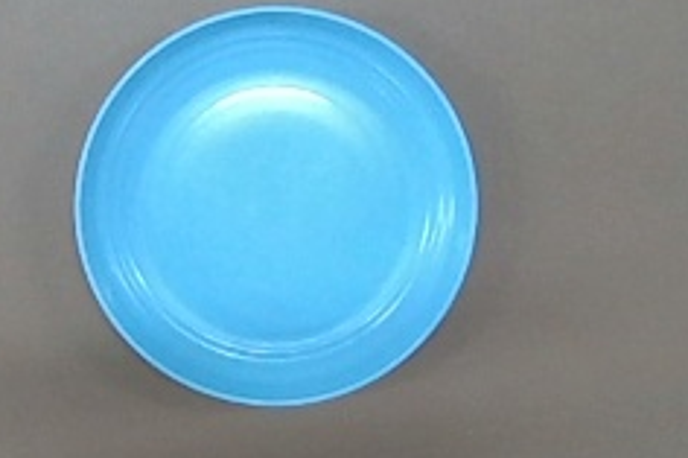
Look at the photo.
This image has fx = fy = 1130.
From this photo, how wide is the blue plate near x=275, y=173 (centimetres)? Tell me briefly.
From the image, the width of the blue plate near x=275, y=173 is estimated at 19.7 centimetres.
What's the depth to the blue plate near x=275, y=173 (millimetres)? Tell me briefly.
The blue plate near x=275, y=173 is at a depth of 569 millimetres.
